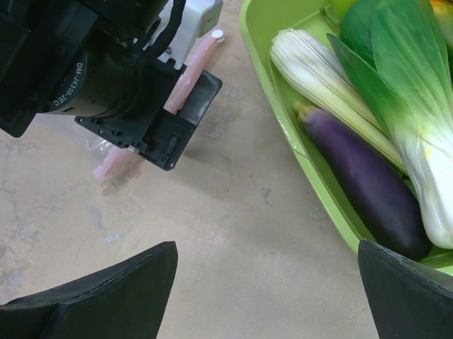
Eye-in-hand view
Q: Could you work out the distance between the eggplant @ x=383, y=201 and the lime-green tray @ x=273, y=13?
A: 0.254 m
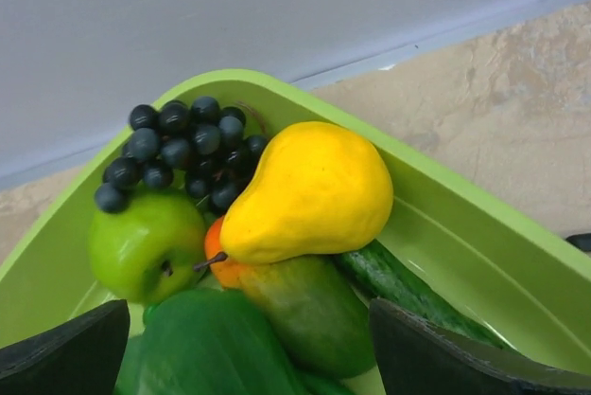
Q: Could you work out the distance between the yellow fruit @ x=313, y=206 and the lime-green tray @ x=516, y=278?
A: 0.111 m
